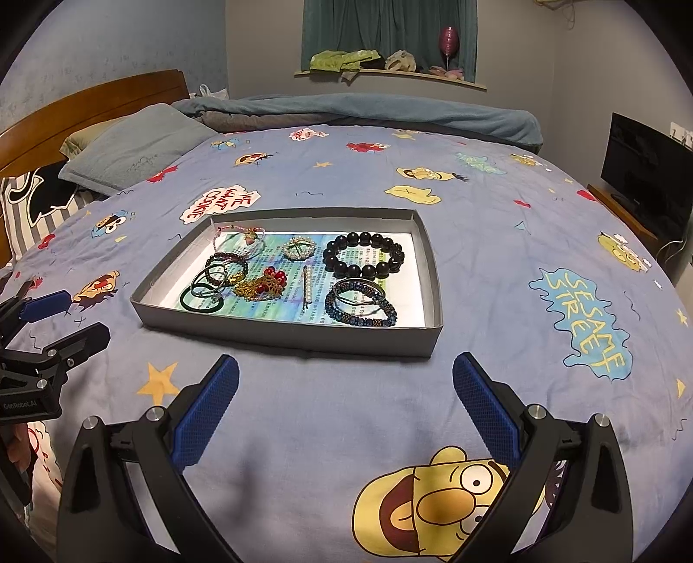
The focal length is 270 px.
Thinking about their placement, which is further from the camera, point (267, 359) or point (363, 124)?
point (363, 124)

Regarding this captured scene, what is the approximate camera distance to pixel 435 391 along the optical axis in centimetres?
17.0

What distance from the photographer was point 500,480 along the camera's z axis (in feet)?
0.381

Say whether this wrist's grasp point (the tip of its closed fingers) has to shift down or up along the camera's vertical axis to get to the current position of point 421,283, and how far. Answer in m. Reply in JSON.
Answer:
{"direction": "up", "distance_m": 0.037}

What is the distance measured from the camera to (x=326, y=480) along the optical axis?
134 millimetres

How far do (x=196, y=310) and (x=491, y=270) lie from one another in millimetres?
325

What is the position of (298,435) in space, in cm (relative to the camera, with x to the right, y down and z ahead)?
(-3.0, 10.1, 15.6)

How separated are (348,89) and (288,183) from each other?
1.940 metres

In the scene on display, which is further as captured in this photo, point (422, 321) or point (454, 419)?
point (422, 321)

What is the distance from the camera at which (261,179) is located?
1.773ft

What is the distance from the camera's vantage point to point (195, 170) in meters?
0.646

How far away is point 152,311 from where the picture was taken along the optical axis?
0.207 meters

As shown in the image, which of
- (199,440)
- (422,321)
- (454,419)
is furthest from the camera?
(422,321)

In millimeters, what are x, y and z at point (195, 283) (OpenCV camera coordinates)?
(-171, 0, 275)

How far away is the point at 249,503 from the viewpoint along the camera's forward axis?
0.406ft

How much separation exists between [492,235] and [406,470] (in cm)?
32.3

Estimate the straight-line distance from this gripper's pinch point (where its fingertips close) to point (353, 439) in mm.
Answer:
68

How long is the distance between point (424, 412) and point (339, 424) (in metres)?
0.057

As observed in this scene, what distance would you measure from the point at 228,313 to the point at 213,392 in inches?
6.73

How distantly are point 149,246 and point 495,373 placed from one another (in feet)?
1.643

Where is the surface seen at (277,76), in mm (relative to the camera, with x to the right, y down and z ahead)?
(-573, -1818, 1751)

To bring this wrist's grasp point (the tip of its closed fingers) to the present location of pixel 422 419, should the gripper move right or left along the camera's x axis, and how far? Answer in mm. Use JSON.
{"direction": "right", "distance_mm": 52}

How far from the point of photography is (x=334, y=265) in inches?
10.91

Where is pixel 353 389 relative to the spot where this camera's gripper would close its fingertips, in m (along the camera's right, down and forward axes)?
(0.006, 0.038, 0.050)

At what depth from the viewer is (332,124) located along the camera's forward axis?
104.2cm

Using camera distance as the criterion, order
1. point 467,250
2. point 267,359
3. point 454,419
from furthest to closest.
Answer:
point 467,250 → point 267,359 → point 454,419

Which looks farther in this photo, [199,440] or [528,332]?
[528,332]
